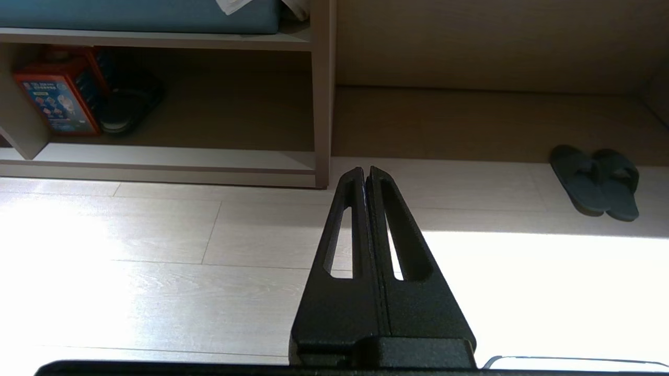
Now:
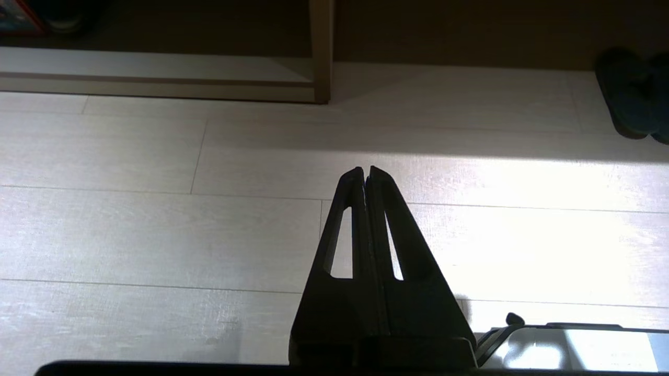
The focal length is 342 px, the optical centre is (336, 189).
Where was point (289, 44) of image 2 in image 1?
[295, 141]
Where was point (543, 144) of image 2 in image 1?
[515, 221]
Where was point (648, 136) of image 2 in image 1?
[604, 213]
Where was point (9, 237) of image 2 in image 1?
[27, 304]
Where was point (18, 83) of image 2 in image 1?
[65, 171]
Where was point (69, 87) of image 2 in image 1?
[106, 174]
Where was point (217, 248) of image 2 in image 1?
[222, 314]
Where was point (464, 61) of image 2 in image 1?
[440, 156]
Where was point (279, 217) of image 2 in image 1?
[281, 285]
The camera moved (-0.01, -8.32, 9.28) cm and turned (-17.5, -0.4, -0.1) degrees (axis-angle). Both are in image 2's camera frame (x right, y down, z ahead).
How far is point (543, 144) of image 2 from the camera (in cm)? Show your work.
In image 1: (515, 221)
Lens distortion: small
Without the rotation = (515, 221) rotated by (17.5, 0.4, 0.1) degrees = (521, 116)
Disparity in y = 116 − 144 = -28 px
Pixels from centre = 116 − 189 = -73 px
Depth = (focal length × move down − pixels from centre × move ahead) ÷ disparity = (342 × (-8.32) − (-73) × 9.28) ÷ (-28) = (-2845.44 − (-677.44)) ÷ (-28) = -2168 ÷ (-28) = 77.4 cm
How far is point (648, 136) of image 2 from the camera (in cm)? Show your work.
In image 1: (604, 213)
Lens distortion: small
Without the rotation = (604, 213) rotated by (17.5, 0.4, 0.1) degrees = (615, 107)
Disparity in x = 615 − 648 = -33 px
Pixels from centre = 615 − 336 = 279 px
Depth = (focal length × move right − pixels from centre × move ahead) ÷ disparity = (342 × (-0.01) − 279 × 9.28) ÷ (-33) = (-3.42 − 2589.12) ÷ (-33) = -2592.54 ÷ (-33) = 78.6 cm
